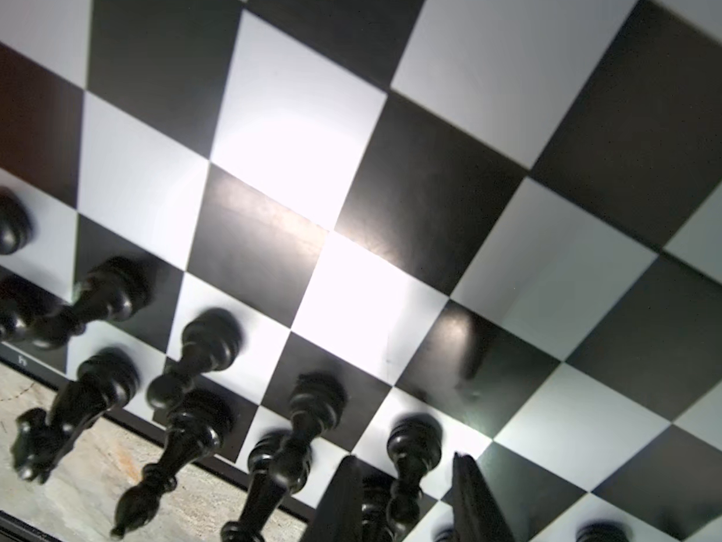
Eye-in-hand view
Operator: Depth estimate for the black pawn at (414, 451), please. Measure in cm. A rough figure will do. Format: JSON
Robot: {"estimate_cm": 11}
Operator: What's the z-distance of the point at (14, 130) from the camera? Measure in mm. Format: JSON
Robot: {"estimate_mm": 107}
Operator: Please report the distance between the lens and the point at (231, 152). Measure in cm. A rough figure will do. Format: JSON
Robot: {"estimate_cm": 9}
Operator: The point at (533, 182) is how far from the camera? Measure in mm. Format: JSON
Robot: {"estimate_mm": 76}
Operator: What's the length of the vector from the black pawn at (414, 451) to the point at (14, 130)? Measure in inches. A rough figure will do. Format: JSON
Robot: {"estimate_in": 5}
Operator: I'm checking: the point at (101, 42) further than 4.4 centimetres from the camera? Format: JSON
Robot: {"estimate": true}
